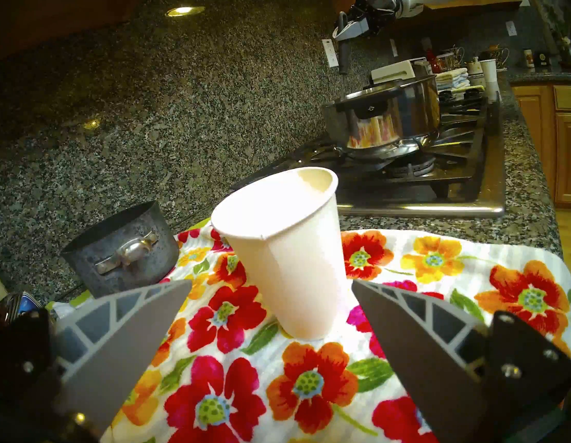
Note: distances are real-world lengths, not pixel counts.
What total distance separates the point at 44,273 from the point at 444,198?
2.120 ft

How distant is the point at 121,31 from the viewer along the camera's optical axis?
42.4 cm

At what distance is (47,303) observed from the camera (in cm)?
37.7

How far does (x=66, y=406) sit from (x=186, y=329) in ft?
0.651

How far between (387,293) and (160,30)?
683 millimetres

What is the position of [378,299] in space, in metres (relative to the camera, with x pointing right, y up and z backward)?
(0.035, -0.029, -0.094)

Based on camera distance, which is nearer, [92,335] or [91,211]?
[92,335]

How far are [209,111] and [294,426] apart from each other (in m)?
0.640

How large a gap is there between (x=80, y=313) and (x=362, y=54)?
1.423 m

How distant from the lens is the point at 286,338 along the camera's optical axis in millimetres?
192

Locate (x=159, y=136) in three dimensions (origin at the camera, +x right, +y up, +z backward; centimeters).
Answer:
(-27.5, 18.6, -51.3)

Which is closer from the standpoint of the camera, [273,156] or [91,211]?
[91,211]

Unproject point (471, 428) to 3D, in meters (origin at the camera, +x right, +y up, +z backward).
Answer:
(0.044, -0.049, -0.046)

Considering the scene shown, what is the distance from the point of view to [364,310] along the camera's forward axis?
0.103 meters

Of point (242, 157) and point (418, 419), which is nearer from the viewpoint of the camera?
point (418, 419)

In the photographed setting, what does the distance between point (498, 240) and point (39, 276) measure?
2.179 feet

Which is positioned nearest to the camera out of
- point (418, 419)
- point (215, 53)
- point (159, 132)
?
point (418, 419)

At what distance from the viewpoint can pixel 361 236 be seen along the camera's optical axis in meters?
0.254

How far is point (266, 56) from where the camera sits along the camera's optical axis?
71.2 cm

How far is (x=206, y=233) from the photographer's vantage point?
15.65 inches

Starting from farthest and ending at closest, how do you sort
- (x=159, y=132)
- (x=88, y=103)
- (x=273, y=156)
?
(x=273, y=156)
(x=159, y=132)
(x=88, y=103)

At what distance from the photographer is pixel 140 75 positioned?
468 millimetres

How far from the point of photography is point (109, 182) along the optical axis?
45.0cm
